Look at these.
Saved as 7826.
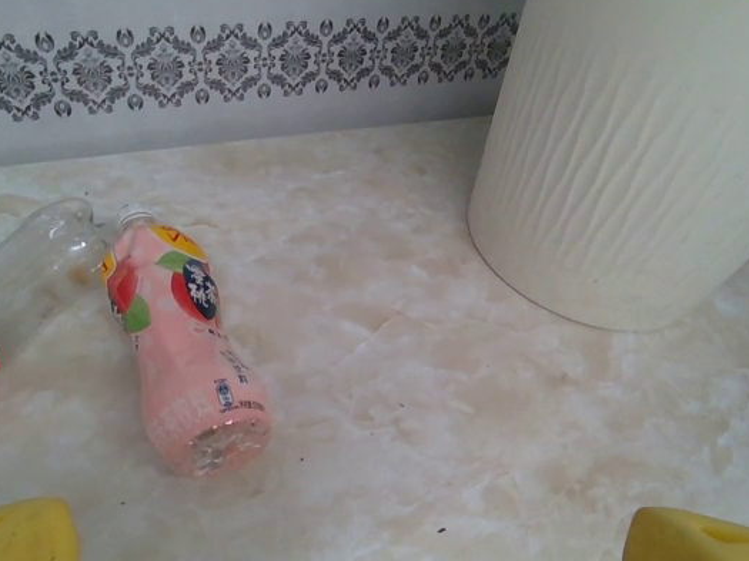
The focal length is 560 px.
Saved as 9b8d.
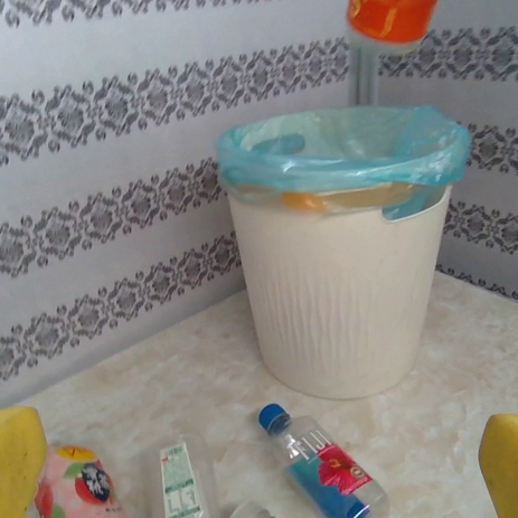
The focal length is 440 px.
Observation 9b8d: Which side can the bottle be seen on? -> right
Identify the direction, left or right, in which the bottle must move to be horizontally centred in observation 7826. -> right
